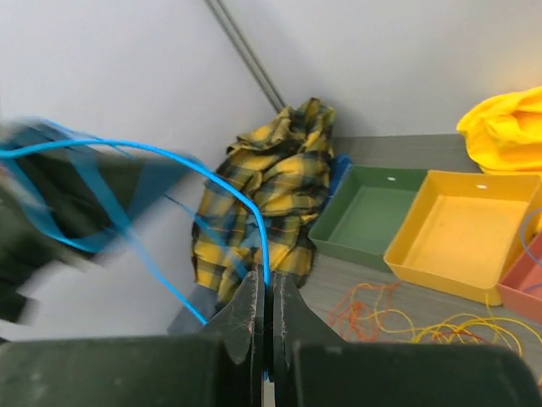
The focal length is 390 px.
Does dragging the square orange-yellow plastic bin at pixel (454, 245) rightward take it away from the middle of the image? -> Yes
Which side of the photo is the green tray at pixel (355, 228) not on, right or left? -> Left
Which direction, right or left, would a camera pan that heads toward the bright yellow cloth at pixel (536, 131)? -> Right
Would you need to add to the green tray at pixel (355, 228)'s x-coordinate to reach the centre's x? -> No
